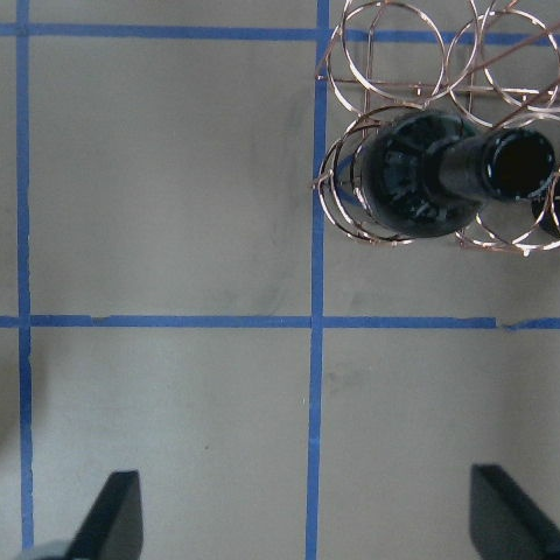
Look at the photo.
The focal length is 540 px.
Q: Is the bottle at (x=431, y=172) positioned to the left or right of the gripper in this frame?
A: The answer is right.
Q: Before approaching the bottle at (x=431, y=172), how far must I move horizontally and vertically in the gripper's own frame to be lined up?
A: You'd move 0.066 m to the right and 0.100 m up.
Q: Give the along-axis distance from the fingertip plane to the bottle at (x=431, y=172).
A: It's 0.100 m.
